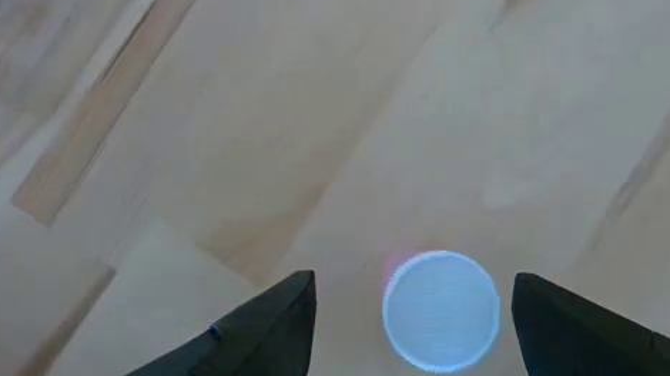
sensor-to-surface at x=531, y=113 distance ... 17 centimeters
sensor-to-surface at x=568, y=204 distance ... 16 centimeters
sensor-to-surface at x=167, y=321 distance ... 17 centimeters
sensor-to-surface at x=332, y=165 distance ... 17 centimeters
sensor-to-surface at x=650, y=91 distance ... 17 centimeters
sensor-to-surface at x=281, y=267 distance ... 17 centimeters
